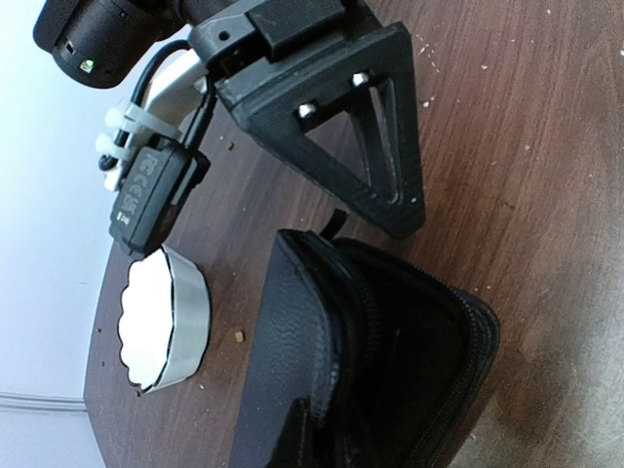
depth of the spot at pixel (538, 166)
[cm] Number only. 13.4
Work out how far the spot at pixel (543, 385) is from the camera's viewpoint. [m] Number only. 0.112
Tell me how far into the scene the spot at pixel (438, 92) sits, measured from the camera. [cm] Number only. 17.9
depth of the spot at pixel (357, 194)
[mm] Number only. 123
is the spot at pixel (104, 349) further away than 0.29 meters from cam Yes
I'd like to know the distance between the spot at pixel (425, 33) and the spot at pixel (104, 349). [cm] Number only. 62.2
